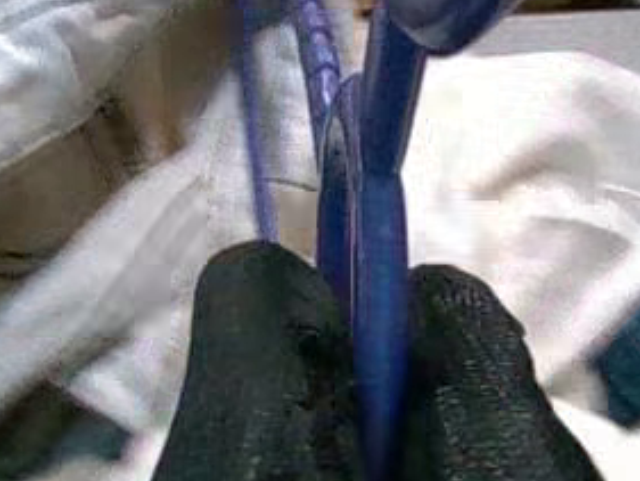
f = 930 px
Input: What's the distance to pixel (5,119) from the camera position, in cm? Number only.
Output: 21.7
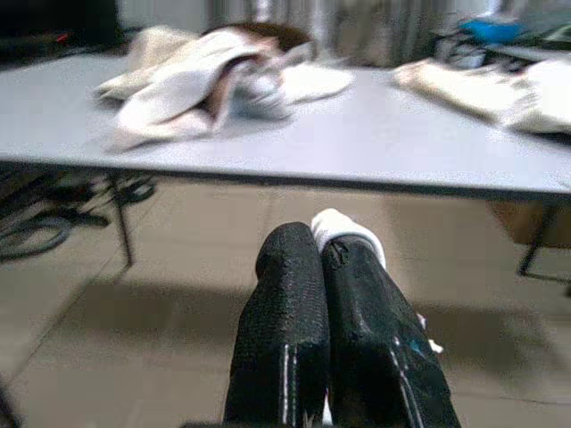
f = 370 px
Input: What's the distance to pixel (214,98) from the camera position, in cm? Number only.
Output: 49.9
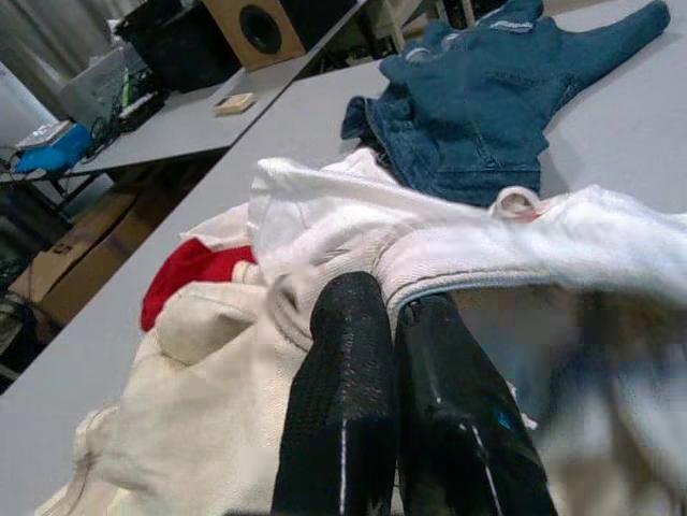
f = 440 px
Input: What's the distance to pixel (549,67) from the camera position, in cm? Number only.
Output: 48.7
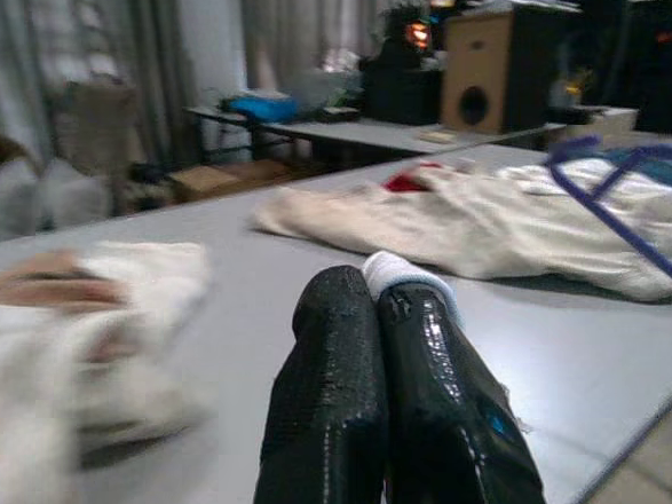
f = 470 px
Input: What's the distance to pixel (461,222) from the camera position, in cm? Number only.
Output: 58.0
